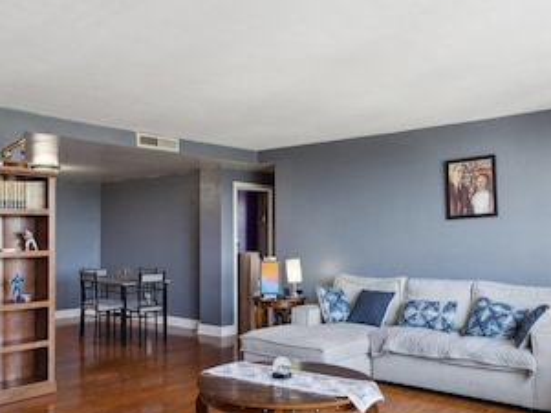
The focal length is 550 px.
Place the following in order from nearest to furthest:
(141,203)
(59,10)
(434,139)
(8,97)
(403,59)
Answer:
(59,10) < (403,59) < (8,97) < (434,139) < (141,203)

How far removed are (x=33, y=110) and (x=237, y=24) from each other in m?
2.67

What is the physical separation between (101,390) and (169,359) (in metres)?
1.30

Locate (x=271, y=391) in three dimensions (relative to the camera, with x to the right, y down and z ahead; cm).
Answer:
(-2, 100, 286)

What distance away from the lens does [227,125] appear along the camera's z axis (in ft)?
18.5

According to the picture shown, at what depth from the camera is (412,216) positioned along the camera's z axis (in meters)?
5.87

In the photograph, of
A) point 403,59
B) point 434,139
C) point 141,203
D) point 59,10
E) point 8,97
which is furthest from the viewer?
point 141,203

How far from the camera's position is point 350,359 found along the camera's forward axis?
471 cm

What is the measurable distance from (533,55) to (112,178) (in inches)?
260

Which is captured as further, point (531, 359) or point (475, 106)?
point (475, 106)

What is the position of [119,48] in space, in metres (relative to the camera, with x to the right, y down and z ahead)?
(-0.96, -0.96, 3.41)

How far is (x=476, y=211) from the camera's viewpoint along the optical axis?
5445 millimetres

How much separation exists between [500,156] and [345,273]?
6.80ft

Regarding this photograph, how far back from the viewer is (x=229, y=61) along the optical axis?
3.67 meters

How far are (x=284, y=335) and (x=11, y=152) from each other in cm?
283

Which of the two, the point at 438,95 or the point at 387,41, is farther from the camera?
the point at 438,95

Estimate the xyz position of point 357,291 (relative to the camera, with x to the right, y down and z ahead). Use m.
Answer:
(0.86, 0.91, 5.77)

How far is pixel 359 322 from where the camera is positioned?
5.34m

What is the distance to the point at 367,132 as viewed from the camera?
240 inches

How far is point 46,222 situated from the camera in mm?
4632

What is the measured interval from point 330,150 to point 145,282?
2.84m

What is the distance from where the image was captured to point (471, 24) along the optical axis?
3128 mm

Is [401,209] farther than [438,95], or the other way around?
[401,209]
